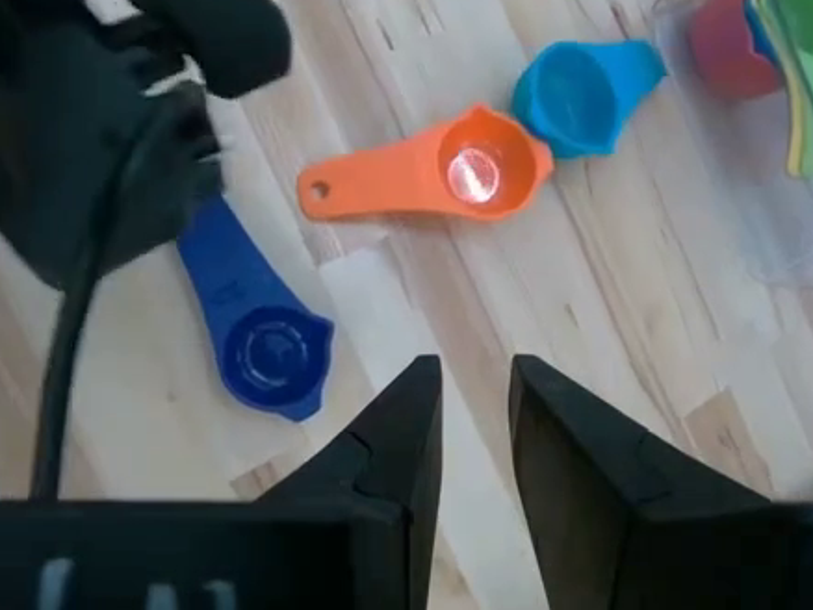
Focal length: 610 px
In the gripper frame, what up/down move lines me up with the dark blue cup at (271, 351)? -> 8.6 cm down
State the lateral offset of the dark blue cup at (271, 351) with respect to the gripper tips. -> 8.5 cm left
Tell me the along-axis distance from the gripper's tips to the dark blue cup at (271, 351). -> Roughly 17.3 cm
